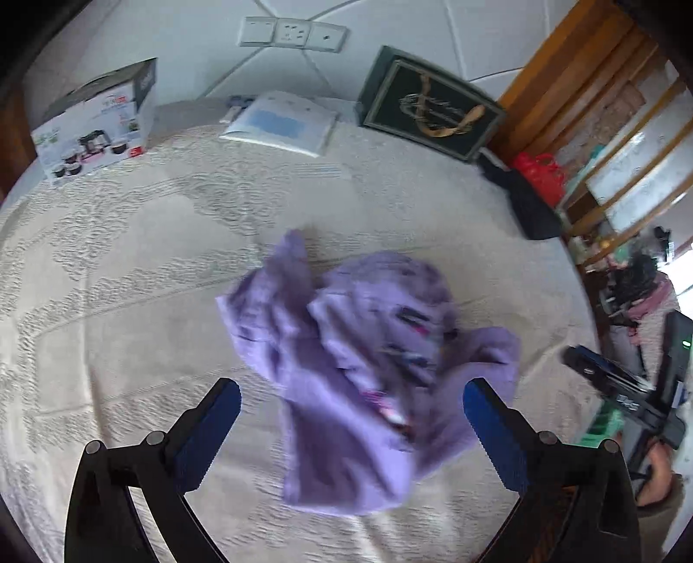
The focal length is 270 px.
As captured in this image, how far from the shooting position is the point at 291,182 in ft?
1.085

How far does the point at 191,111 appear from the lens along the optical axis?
337 millimetres

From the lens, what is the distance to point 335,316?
0.220m

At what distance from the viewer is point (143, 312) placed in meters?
0.207

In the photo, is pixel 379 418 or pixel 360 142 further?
pixel 360 142

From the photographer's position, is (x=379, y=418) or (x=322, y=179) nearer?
(x=379, y=418)

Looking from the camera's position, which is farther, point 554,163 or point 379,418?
point 554,163

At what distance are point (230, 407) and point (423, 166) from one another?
513 mm

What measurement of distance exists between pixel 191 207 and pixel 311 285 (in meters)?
0.182

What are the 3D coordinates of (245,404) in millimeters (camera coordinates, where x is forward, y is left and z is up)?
(212, 95, -94)

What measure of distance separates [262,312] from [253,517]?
7.71 inches

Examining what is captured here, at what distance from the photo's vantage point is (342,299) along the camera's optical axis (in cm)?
22.5

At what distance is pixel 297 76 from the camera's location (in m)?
0.495

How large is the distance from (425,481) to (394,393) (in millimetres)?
131

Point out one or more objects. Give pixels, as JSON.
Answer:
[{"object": "printed carton", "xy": [95, 121]}]

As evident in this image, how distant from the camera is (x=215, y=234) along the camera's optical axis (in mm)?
265

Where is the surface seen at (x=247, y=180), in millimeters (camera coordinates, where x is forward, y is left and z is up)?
(310, 137, 158)

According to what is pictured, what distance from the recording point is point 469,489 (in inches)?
9.38
